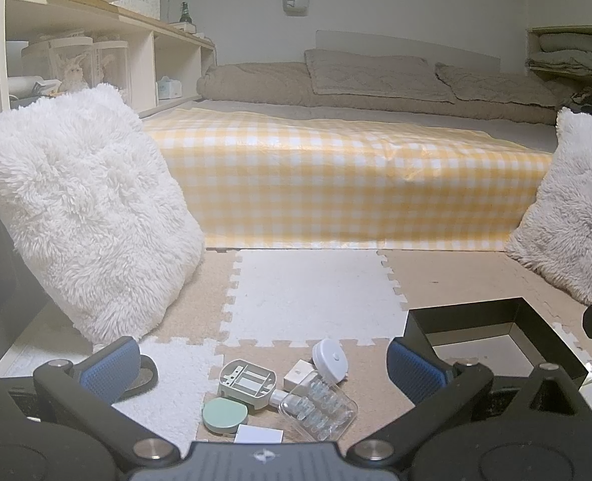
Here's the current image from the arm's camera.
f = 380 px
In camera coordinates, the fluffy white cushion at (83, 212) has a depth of sixteen inches.
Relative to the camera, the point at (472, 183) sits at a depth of twenty-eight inches.
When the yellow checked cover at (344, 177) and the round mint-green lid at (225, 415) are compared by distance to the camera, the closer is the round mint-green lid.
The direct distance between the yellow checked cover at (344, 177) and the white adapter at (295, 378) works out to sixteen inches.
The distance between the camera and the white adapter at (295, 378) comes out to seventeen inches.
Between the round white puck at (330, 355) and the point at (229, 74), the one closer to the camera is the round white puck at (330, 355).
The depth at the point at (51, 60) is twenty-four inches.
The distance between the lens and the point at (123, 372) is five inches.
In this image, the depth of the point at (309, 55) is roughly seventy-two inches.
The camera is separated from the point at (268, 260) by twenty-nine inches.
